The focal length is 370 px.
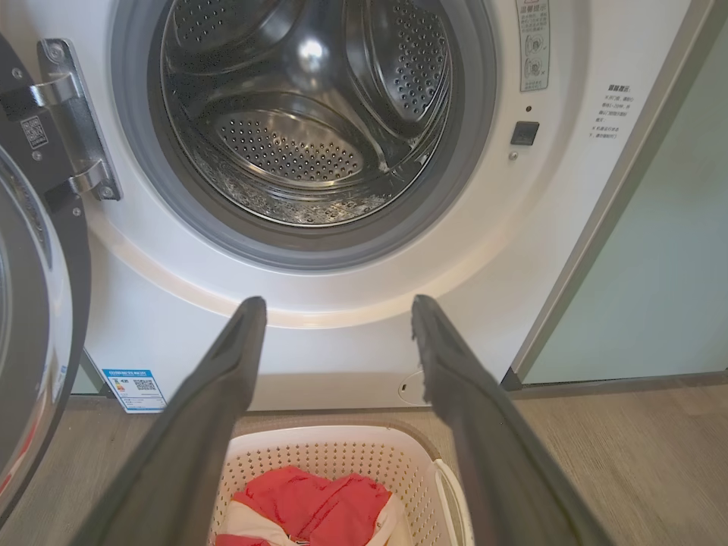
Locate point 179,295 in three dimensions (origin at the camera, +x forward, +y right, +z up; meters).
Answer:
(0.432, -0.218, -0.026)

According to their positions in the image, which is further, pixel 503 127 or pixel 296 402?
pixel 296 402

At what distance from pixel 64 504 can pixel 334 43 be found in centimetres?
69.5

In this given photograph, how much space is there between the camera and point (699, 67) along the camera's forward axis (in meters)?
0.33

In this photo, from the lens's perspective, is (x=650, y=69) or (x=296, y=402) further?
(x=296, y=402)

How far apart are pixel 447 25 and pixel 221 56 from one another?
18.8 centimetres

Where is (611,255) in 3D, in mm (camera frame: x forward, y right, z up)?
(463, 301, 22)

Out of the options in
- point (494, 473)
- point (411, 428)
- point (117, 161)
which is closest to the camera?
point (494, 473)

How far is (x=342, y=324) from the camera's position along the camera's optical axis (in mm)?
489

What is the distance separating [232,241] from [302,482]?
334 mm

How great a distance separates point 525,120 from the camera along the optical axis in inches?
13.93

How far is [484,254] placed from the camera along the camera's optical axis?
1.450ft

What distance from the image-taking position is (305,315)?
0.49m

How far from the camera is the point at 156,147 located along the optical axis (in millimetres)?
335

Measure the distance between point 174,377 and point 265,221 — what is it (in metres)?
0.29

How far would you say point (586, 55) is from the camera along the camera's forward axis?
30.7 cm

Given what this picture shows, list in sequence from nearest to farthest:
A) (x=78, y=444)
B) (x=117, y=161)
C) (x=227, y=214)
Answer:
(x=117, y=161), (x=227, y=214), (x=78, y=444)

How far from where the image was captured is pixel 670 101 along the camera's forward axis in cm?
34.5

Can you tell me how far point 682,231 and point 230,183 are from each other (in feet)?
1.72

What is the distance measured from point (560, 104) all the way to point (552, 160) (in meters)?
0.05

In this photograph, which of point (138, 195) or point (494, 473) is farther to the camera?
point (138, 195)

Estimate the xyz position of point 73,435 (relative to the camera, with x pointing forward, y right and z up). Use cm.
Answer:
(58.9, -47.6, -26.8)

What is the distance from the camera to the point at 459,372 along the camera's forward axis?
80mm
